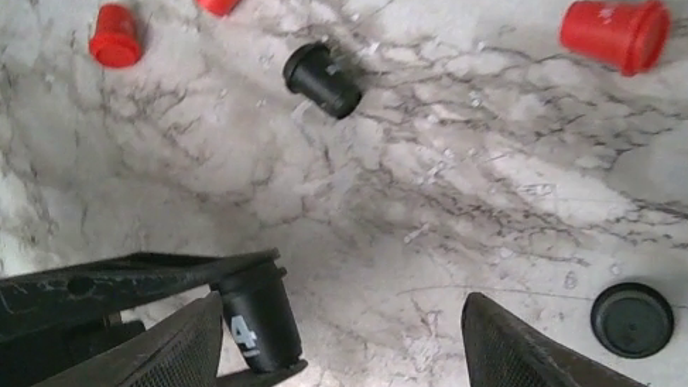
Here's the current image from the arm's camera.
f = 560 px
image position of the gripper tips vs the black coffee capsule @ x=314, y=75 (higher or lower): lower
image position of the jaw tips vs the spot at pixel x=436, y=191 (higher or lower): lower
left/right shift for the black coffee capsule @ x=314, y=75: 16 millimeters left
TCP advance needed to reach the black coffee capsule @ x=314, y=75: 205 millimeters
